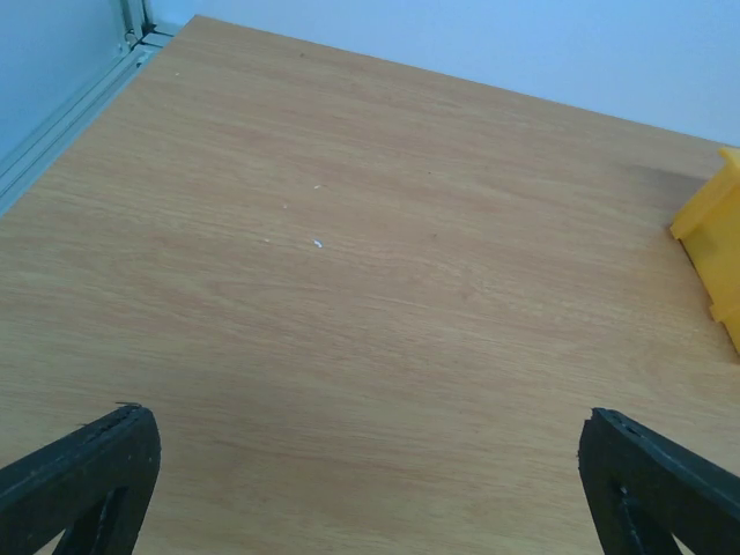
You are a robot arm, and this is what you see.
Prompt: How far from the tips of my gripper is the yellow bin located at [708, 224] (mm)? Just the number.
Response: 402

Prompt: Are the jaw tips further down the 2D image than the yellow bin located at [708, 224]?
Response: yes

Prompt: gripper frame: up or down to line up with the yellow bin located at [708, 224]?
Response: down

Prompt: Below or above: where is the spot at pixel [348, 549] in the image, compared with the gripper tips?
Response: below

